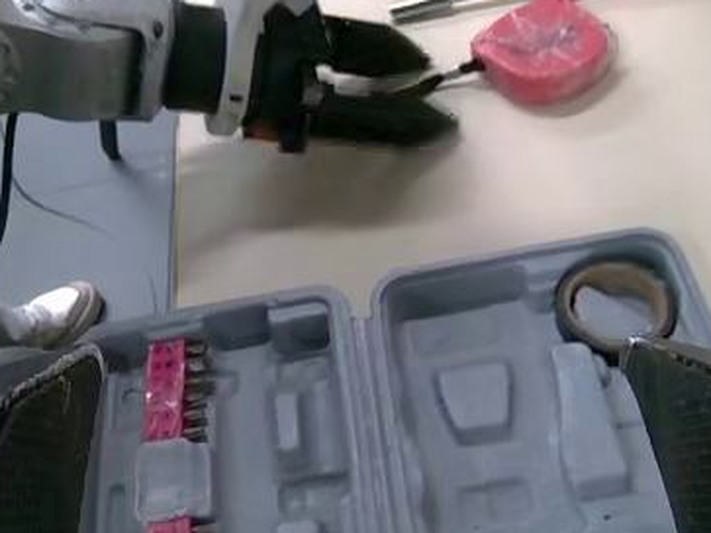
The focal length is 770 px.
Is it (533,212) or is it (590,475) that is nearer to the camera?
(590,475)

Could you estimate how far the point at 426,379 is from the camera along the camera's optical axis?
298mm

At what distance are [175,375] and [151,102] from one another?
4.77 inches

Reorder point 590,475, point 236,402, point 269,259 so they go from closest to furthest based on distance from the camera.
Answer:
1. point 590,475
2. point 236,402
3. point 269,259

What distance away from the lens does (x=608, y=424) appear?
0.273 metres

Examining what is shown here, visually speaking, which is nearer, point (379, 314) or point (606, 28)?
point (379, 314)

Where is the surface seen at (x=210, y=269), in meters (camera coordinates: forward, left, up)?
(0.354, 0.067, -0.001)

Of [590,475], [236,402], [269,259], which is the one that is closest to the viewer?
[590,475]

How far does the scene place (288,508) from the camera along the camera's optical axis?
273 millimetres

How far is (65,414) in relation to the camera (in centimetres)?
8.5

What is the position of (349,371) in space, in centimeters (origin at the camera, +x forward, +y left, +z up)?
(29.1, 0.2, -4.0)

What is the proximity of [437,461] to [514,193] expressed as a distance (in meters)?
0.135

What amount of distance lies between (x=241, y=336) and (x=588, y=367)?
0.137m

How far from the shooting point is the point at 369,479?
0.265 meters

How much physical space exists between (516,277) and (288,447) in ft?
0.370

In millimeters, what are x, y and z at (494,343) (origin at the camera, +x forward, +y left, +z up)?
(304, -54, -30)

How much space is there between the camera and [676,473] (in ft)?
0.298

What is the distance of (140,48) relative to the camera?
32.0cm

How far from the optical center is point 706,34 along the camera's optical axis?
0.399m

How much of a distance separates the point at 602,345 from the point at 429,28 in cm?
21.9

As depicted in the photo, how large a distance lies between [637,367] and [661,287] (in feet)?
0.713

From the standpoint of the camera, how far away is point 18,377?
0.080 meters
